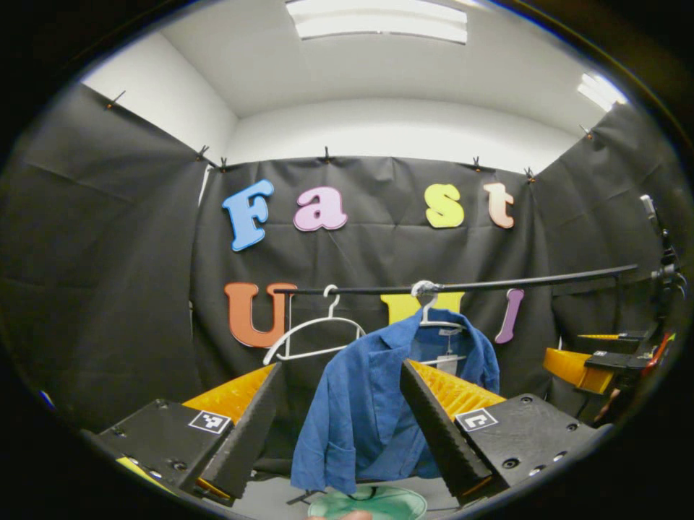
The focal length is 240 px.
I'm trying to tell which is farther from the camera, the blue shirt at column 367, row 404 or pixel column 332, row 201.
pixel column 332, row 201
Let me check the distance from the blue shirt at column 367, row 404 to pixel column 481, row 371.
roughly 0.270m
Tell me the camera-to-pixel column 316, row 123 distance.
roughly 1.746m
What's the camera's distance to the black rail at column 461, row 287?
roughly 0.395m
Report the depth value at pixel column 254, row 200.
roughly 0.943m
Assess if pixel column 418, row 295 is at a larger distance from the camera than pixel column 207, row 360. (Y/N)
N
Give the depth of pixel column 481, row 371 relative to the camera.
roughly 0.391m
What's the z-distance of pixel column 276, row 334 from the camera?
roughly 0.813m
